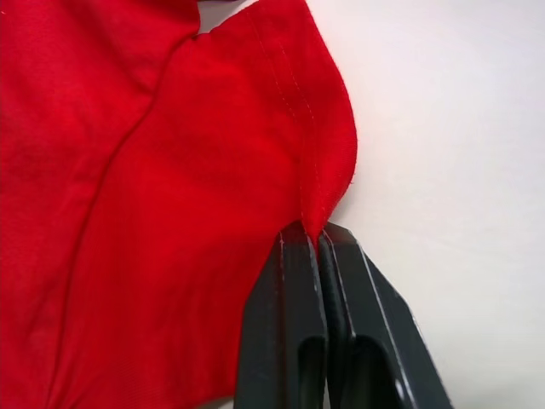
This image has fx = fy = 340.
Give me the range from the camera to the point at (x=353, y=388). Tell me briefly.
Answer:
Close to 6.1cm.
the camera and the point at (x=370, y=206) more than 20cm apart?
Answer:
No
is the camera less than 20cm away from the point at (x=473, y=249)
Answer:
Yes
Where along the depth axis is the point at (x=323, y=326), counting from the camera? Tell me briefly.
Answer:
Looks like 5.8cm.
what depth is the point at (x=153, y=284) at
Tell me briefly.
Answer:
Around 9.8cm.
